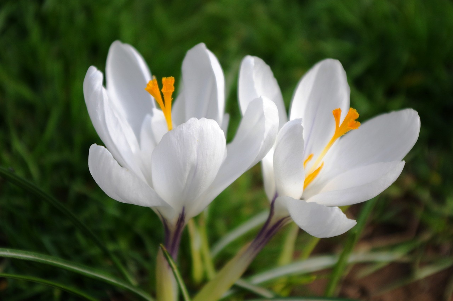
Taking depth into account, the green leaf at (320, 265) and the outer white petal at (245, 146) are 0.089 m apart.
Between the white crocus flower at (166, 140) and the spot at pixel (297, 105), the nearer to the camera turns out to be the white crocus flower at (166, 140).
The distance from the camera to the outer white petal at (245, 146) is 0.196 m.
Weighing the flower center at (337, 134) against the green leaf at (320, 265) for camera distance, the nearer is the flower center.
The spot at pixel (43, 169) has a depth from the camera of 0.291 m.
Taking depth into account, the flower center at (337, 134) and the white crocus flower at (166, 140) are 0.058 m apart.
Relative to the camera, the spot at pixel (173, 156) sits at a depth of 0.186 m.
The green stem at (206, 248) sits 0.258 m from the camera.
